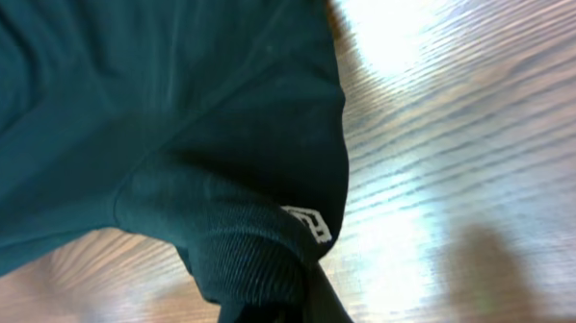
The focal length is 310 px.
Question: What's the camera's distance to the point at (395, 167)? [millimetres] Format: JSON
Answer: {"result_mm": 223}

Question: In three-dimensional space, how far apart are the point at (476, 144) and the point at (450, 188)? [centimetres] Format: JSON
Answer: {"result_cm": 3.5}

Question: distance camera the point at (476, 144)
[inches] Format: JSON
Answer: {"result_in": 7.8}

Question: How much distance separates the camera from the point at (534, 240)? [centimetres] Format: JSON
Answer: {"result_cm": 20.5}

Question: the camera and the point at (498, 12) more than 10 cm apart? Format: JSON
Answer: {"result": true}

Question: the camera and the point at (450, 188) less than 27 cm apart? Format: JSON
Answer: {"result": true}

